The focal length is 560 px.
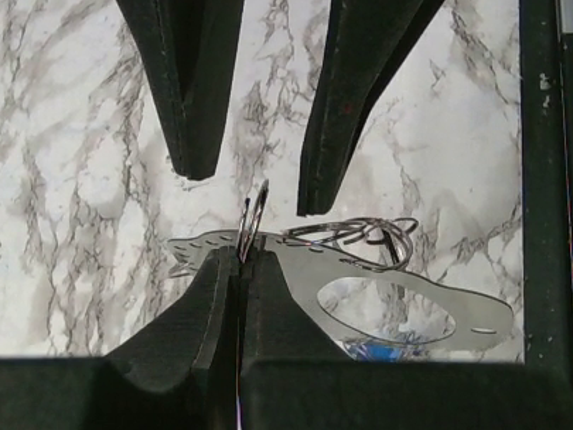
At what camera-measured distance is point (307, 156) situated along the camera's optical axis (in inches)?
4.85

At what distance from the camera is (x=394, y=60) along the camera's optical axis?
4.14 inches

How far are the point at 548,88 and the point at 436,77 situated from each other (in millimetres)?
81

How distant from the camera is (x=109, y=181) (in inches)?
18.34

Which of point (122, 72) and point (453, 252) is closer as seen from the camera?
point (453, 252)

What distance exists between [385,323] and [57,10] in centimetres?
46.2

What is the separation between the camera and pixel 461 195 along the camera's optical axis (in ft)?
1.28

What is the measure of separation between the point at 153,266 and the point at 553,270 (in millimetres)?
282

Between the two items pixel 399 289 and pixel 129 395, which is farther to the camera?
pixel 399 289

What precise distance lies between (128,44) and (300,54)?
174 mm

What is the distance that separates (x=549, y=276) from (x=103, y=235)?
33.0 cm

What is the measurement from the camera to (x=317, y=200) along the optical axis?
0.13m

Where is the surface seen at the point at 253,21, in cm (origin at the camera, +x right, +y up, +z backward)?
(-3.0, 17.5, -49.6)

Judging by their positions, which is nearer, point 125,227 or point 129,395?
point 129,395

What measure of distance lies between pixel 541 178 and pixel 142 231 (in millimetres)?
298

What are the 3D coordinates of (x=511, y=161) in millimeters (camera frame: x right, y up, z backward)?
(158, 38, -392)

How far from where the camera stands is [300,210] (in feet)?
0.45

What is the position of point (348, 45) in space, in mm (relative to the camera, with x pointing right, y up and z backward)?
(11, 30, -98)

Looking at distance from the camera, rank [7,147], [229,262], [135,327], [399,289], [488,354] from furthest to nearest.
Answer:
[7,147]
[135,327]
[399,289]
[488,354]
[229,262]

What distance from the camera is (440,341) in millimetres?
351

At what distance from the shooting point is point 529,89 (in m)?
0.41

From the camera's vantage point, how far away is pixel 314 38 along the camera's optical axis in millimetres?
472

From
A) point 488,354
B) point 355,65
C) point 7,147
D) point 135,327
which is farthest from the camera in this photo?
point 7,147
